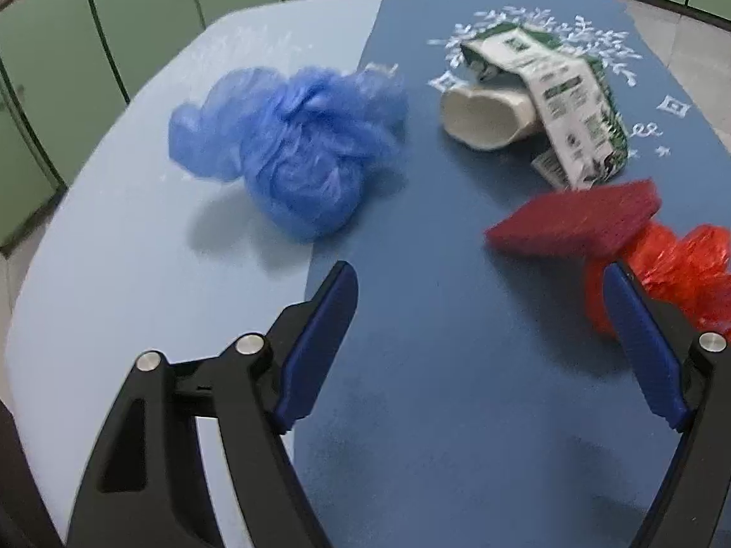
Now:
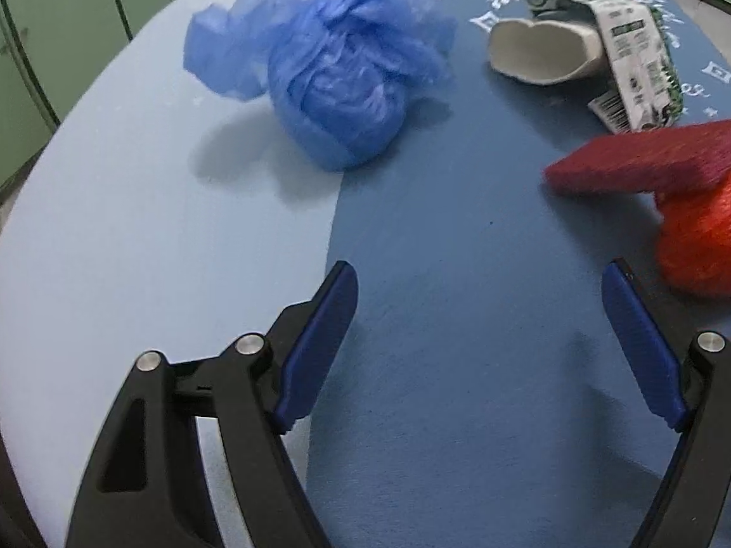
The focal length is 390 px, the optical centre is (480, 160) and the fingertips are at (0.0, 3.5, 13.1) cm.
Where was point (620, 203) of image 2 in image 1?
[554, 261]
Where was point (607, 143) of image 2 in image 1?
[538, 206]
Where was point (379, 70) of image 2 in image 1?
[333, 155]
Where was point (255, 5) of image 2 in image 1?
[223, 103]
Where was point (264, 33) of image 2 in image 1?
[233, 127]
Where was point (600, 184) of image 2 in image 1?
[526, 247]
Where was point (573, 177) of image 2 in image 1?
[506, 241]
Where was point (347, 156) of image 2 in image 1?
[313, 231]
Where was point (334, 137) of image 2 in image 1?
[300, 217]
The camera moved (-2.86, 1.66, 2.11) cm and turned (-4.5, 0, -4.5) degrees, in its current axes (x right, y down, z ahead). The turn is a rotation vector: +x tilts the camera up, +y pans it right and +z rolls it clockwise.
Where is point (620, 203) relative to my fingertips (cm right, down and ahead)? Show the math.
Match in image 1: (554, 261)
Lens distortion: small
With the camera's turn undone = (554, 261) rotated by (4.5, 0, 4.5) degrees = (546, 234)
Disparity in x = 546 - 620 = -74 px
Pixels from centre = 546 - 480 = 66 px
Depth = (focal length * move right - pixels from centre * move ahead) / disparity = (390 * (-2.86) - 66 * 2.11) / (-74) = (-1115.4 - 139.26) / (-74) = -1254.66 / (-74) = 17.0 cm
Right of the camera ~ 6.4 cm
Down from the camera ~ 2.0 cm
From the fingertips = (right, down, depth) - fingertips = (6.4, 2.0, 17.0) - (0.0, 3.5, 13.1) = (6.4, -1.5, 3.9) cm
Between the fingers? no
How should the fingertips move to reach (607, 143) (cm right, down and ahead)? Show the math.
Match in image 1: (538, 206)
Lens distortion: small
With the camera's turn undone = (538, 206) rotated by (4.5, 0, 4.5) degrees = (535, 180)
Disparity in x = 535 - 607 = -72 px
Pixels from centre = 535 - 480 = 55 px
Depth = (focal length * move right - pixels from centre * move ahead) / disparity = (390 * (-2.86) - 55 * 2.11) / (-72) = (-1115.4 - 116.05) / (-72) = -1231.45 / (-72) = 17.1 cm
Right of the camera ~ 5.8 cm
Down from the camera ~ -0.8 cm
From the fingertips = (right, down, depth) - fingertips = (5.8, -0.8, 17.1) - (0.0, 3.5, 13.1) = (5.8, -4.3, 4.0) cm
Between the fingers? no
